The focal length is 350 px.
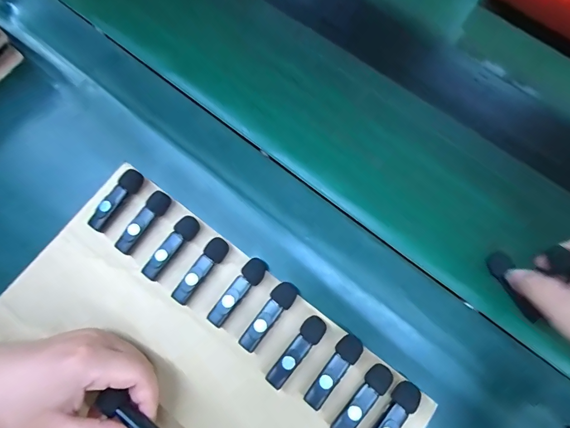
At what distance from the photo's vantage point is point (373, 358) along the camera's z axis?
0.291 meters

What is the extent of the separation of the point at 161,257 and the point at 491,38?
97.4cm

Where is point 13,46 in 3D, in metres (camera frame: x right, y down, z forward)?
(-0.288, -0.178, 0.373)

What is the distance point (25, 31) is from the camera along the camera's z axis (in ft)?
1.257

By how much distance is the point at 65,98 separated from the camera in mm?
375

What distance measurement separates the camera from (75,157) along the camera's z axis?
414mm

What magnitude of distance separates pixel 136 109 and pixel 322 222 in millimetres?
240

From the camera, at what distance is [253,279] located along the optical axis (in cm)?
30.6

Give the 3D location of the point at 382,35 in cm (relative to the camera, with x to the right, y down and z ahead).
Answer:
(26.8, -49.0, 96.6)

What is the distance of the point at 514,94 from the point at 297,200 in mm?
935

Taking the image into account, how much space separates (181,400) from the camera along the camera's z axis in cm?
28.9

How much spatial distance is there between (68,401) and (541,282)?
1.156 feet

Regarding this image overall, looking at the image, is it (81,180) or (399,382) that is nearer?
(399,382)

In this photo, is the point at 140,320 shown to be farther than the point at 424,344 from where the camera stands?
Yes

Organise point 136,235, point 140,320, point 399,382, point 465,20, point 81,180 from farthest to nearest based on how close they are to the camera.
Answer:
1. point 465,20
2. point 81,180
3. point 140,320
4. point 136,235
5. point 399,382

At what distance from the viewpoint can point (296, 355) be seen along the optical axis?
0.288 m

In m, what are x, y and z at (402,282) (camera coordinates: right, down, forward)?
(0.103, 0.060, 0.311)

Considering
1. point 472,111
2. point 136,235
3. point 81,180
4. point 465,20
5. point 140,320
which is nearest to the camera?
point 136,235

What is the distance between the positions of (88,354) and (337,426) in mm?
193

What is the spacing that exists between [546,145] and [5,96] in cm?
126.1

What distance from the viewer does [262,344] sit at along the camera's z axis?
0.980 ft

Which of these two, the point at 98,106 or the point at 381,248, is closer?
the point at 381,248

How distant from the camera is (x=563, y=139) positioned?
0.999m
